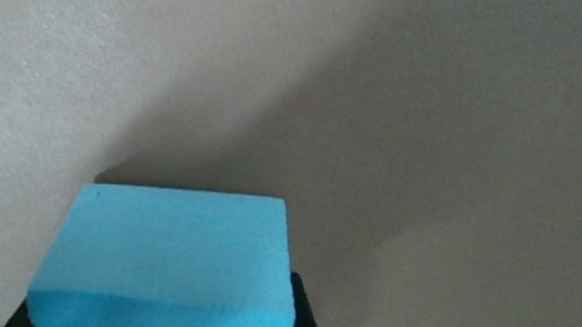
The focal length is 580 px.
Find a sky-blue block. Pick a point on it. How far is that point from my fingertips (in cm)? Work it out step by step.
Where the fingertips would meet: pixel (170, 317), depth ≈ 16.4 cm
Sky-blue block: pixel (161, 302), depth ≈ 12.4 cm
Forward = object depth - fingertip depth = 12.4 - 16.4 = -4.0 cm
Right of the fingertips ≈ 0.1 cm
Down from the fingertips ≈ -1.9 cm
Total distance = sqrt(forward^2 + right^2 + down^2) = sqrt((-4.0)^2 + 0.1^2 + (-1.9)^2) = 4.4 cm
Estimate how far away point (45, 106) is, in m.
0.17
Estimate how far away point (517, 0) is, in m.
0.16
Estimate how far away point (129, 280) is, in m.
0.13
